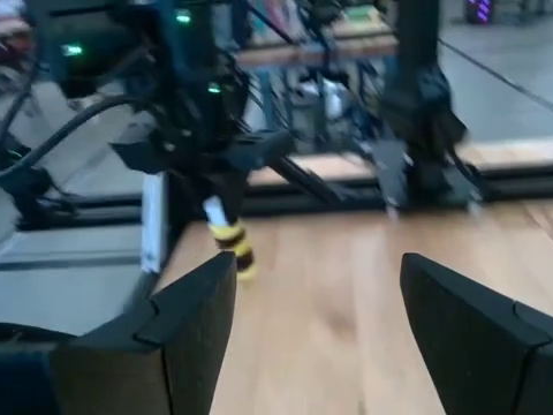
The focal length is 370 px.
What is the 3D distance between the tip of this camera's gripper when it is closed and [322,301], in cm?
30.6

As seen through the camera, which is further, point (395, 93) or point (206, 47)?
point (395, 93)

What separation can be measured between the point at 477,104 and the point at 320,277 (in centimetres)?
318.0

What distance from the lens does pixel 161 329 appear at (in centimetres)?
6.3

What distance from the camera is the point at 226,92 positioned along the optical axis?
334 mm

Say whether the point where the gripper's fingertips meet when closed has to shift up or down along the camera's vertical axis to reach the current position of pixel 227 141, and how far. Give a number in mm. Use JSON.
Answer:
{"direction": "up", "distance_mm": 76}

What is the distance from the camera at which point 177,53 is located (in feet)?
0.998

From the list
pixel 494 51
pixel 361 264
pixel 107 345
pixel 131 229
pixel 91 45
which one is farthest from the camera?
pixel 494 51

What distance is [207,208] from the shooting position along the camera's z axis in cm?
38.7

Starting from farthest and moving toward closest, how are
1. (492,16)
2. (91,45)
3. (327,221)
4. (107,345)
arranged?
1. (492,16)
2. (327,221)
3. (91,45)
4. (107,345)

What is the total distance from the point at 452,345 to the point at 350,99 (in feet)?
9.597

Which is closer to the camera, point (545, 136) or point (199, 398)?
point (199, 398)

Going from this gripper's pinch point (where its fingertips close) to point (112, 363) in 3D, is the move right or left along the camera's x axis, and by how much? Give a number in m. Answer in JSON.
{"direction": "left", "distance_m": 0.033}

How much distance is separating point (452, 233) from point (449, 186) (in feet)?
0.259

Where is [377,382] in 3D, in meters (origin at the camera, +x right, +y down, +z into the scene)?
(0.086, 0.149, 0.316)

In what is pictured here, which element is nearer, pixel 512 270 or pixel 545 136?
pixel 512 270

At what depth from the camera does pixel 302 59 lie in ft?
5.327

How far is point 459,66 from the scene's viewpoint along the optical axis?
3.967 m

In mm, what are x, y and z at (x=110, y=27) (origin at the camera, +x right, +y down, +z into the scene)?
(-125, -135, 282)

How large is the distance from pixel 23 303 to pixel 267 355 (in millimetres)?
1839

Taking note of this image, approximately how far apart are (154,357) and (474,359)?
0.194 feet

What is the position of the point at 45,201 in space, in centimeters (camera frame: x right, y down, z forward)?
(-36.7, -1.0, 60.2)

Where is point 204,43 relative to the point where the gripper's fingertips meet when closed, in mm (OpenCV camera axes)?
(-73, -153, 200)

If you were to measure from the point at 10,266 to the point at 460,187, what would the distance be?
227.1 centimetres

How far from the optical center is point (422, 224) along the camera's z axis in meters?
0.487

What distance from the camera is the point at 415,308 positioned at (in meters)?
0.095

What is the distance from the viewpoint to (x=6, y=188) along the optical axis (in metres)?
0.556
